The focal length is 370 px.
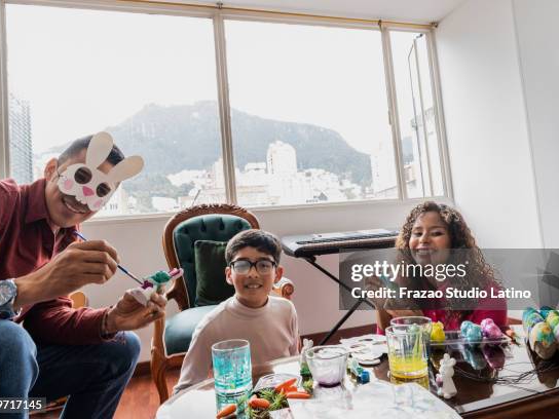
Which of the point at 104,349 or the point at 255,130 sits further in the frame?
the point at 255,130

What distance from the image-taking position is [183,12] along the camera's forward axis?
2674 mm

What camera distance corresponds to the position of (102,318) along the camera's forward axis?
1194 millimetres

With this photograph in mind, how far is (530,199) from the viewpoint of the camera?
2.55 meters

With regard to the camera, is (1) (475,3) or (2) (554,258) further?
(1) (475,3)

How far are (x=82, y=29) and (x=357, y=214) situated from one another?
2.36 m

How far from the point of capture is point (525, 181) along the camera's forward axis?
258 cm

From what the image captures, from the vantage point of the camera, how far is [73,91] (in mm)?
2502

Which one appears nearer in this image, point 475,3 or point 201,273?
point 201,273

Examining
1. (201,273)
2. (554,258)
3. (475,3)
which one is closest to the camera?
(201,273)

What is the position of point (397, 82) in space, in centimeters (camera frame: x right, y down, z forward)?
(102, -110, 319)

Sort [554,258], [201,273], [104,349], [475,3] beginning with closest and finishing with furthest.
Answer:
[104,349]
[201,273]
[554,258]
[475,3]

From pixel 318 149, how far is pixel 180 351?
1.91m

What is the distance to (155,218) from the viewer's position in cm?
246

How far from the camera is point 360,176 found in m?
3.05

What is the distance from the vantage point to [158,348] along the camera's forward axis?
61.5 inches

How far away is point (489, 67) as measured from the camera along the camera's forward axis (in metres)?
2.76

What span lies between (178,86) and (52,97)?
812mm

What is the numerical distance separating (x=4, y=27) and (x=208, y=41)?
128 centimetres

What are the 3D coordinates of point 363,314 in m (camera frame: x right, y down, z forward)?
(0.65, 0.82, 2.86)

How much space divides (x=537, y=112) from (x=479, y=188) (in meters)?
0.76

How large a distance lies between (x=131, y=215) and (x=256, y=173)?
923 millimetres

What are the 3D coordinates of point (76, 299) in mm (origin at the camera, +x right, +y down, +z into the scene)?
(-1115, 494, 2043)
